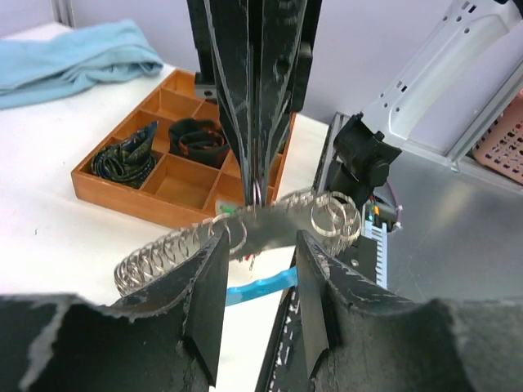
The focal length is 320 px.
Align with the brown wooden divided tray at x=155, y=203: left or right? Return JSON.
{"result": "left"}

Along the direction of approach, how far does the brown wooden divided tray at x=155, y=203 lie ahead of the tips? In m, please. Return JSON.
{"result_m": 0.170}

